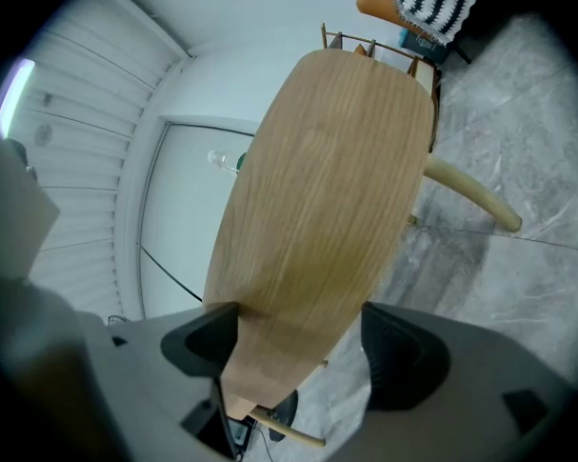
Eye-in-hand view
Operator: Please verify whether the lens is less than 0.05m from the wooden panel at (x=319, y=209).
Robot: No
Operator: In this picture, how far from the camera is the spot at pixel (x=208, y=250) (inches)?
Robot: Around 51.5in
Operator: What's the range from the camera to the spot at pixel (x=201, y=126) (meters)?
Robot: Around 1.247m
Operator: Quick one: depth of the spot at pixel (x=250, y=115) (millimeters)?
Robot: Around 916mm
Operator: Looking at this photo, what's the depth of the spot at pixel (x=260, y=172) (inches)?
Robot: Around 3.0in
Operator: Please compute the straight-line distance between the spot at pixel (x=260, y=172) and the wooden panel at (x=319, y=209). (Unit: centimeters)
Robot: Around 3.7cm
